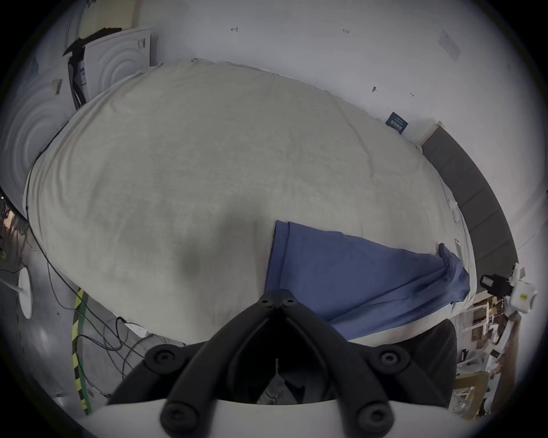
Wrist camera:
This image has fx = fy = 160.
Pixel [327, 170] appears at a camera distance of 0.28 m.
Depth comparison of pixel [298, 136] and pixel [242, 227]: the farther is pixel [298, 136].
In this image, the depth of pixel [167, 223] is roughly 0.16 m.
